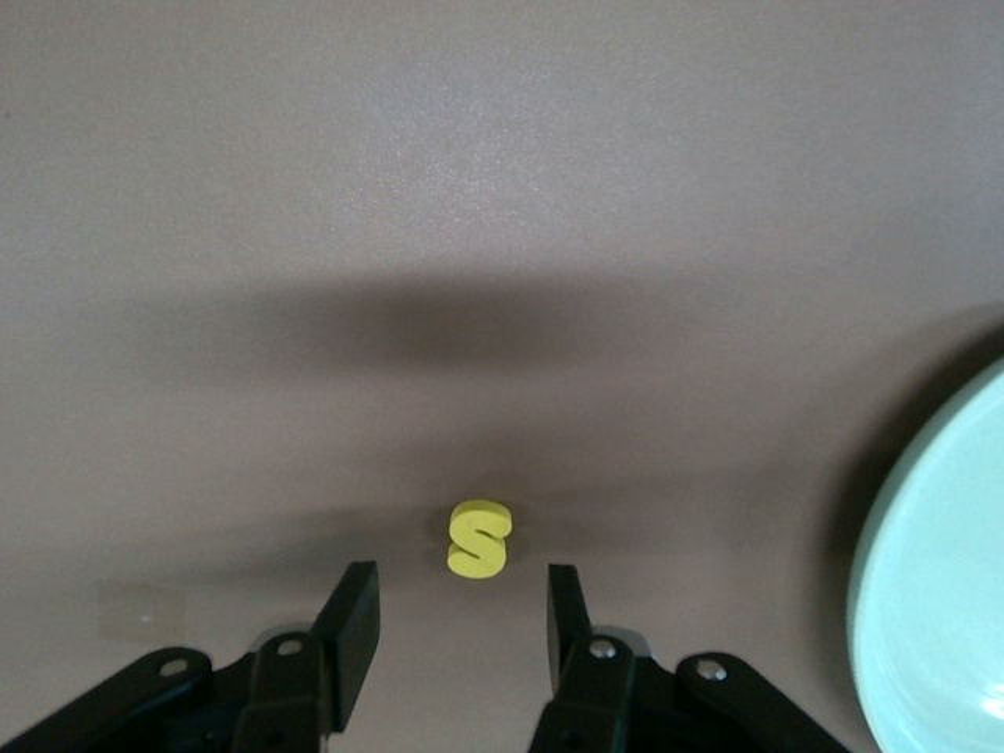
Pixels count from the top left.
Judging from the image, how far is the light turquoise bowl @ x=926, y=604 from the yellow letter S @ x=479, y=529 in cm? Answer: 15.7
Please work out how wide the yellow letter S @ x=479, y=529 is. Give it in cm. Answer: 1.8
